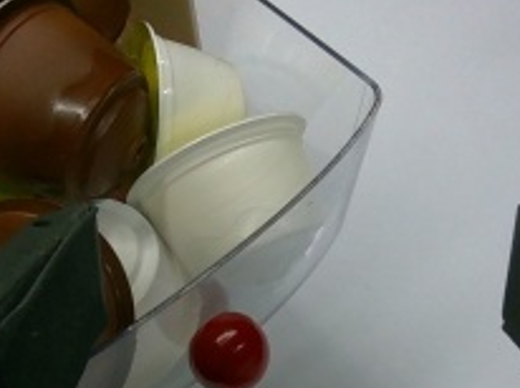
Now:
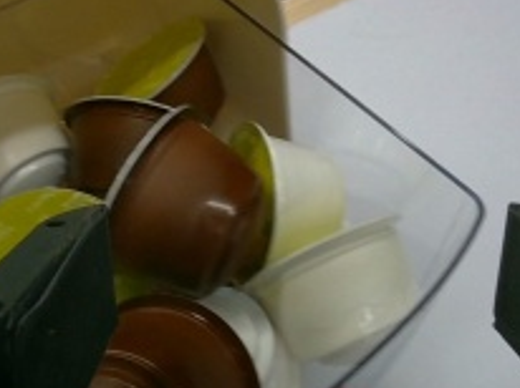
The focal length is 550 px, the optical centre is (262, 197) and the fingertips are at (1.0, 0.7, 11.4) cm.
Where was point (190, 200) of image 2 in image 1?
[43, 90]
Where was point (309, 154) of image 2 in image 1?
[206, 56]
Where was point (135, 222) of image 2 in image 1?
out of view
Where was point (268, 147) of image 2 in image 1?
[154, 43]
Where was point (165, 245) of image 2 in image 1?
[15, 141]
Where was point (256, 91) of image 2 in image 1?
out of view
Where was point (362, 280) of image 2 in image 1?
[254, 182]
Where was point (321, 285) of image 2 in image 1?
[206, 187]
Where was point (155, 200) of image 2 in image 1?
[0, 92]
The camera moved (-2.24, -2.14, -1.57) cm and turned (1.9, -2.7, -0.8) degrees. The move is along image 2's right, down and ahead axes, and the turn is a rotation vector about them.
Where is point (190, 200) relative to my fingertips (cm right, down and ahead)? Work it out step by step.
Match in image 1: (43, 90)
Lens distortion: small
Corrected for the turn = (43, 90) rotated by (-1.9, 2.7, 0.8) degrees = (75, 108)
Shift in x = 75 - 190 = -115 px
Pixels from centre = 75 - 262 = -187 px
Depth = (focal length × move right - pixels from centre × move ahead) / shift = (550 × (-2.24) - (-187) × (-1.57)) / (-115) = (-1232 - 293.59) / (-115) = -1525.59 / (-115) = 13.3 cm
Right of the camera = (x - centre x) × depth / focal length = (190 - 262) × 13.3 / 550 = -1.7 cm
Down from the camera = (y - centre y) × depth / focal length = (200 - 197) × 13.3 / 550 = 0.1 cm
From the fingertips = (right, down, depth) - fingertips = (-1.7, 0.1, 13.3) - (1.0, 0.7, 11.4) = (-2.7, -0.6, 1.9) cm
Is that point where the fingertips would close? no
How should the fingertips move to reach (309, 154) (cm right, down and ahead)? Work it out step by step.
Match in image 1: (206, 56)
Lens distortion: small
Corrected for the turn = (206, 56) rotated by (-1.9, 2.7, 0.8) degrees = (234, 75)
Shift in y = 75 - 154 = -79 px
Pixels from centre = 75 - 197 = -122 px
Depth = (focal length × move down - pixels from centre × move ahead) / shift = (550 × (-2.14) - (-122) × (-1.57)) / (-79) = (-1177 - 191.54) / (-79) = -1368.54 / (-79) = 17.3 cm
Right of the camera = (x - centre x) × depth / focal length = (309 - 262) × 17.3 / 550 = 1.5 cm
Down from the camera = (y - centre y) × depth / focal length = (154 - 197) × 17.3 / 550 = -1.4 cm
From the fingertips = (right, down, depth) - fingertips = (1.5, -1.4, 17.3) - (1.0, 0.7, 11.4) = (0.5, -2.1, 5.9) cm
Is that point where the fingertips would close? no
